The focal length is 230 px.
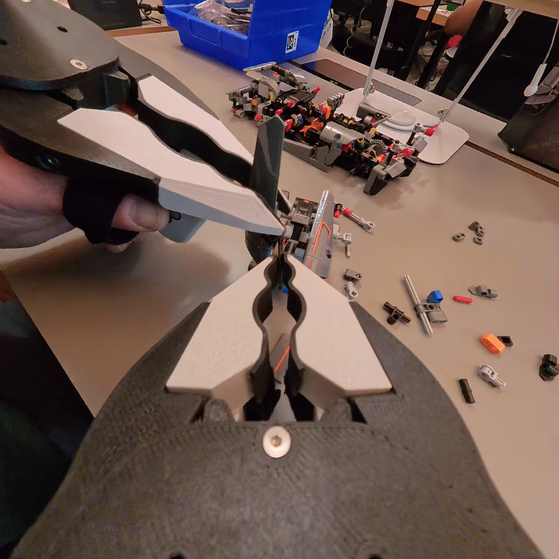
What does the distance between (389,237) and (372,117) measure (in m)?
0.184

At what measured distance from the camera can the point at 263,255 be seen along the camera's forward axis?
0.164 metres

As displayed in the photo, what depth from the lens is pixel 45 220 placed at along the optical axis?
137mm

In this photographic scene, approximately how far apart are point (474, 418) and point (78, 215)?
268 mm

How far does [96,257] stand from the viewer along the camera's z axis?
0.196 m

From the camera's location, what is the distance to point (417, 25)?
50.45 inches

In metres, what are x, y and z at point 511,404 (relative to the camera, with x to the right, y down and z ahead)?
(0.168, 0.090, 0.170)

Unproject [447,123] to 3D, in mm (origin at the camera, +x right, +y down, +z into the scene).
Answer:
(300, -278, 419)

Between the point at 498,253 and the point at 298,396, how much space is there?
27.0 cm

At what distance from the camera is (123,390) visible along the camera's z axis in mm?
63

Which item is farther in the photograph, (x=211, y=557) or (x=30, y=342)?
(x=30, y=342)

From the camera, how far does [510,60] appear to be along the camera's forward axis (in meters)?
0.770

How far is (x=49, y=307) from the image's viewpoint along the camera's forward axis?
170 mm

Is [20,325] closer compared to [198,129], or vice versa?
[198,129]

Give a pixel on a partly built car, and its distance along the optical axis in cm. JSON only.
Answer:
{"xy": [332, 136], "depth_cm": 27.2}

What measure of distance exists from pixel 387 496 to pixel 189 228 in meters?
0.139

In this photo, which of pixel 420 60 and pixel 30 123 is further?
pixel 420 60

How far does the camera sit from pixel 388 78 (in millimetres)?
534
